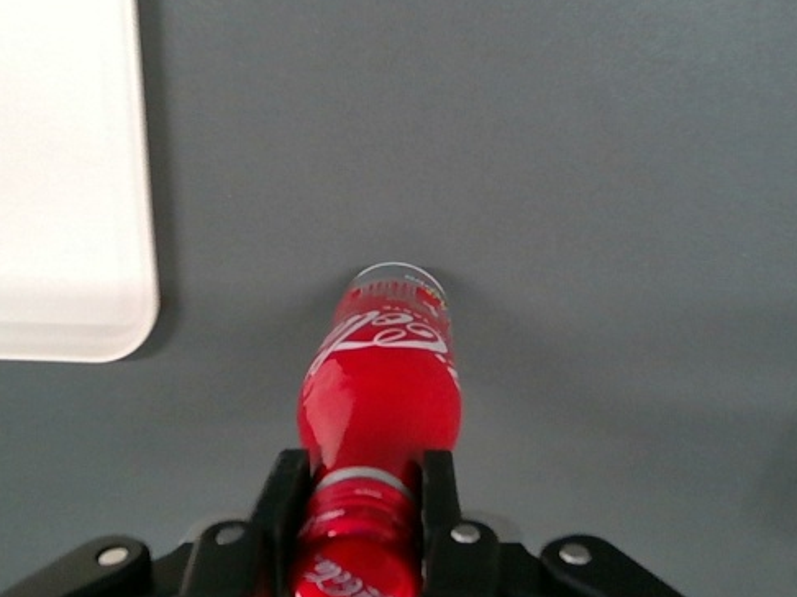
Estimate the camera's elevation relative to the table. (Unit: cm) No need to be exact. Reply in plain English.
It's 30 cm up.

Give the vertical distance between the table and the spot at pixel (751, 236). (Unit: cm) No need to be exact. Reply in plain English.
It's 0 cm up.

